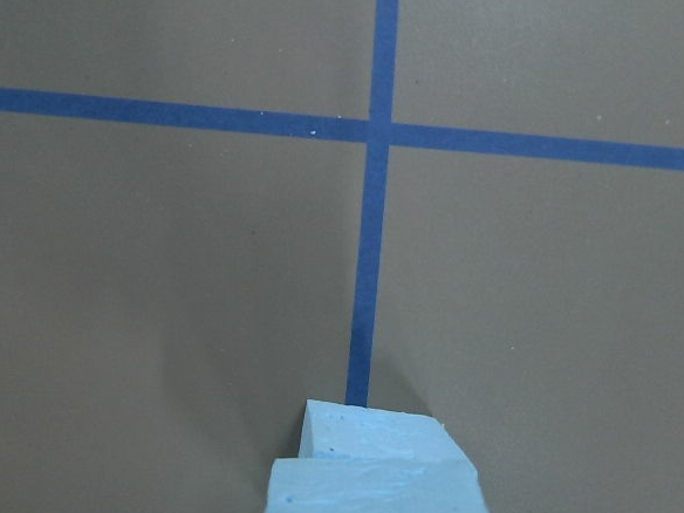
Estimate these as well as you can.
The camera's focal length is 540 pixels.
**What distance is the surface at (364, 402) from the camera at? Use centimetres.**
around 24.5 centimetres

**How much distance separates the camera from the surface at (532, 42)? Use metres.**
around 0.244 metres

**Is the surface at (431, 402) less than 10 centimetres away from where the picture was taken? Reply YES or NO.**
NO

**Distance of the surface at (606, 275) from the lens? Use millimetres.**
around 250 millimetres

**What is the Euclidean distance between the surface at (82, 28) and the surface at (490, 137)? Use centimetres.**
around 18.3 centimetres

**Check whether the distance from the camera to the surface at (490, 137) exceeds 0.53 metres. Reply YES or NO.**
NO

